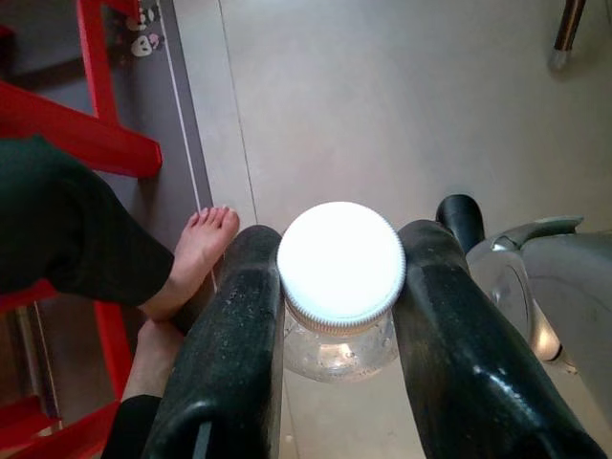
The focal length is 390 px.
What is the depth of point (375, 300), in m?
0.078
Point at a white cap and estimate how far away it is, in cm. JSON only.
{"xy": [340, 260], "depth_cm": 8.2}
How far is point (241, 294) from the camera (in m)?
0.069
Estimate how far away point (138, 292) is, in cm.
51.5
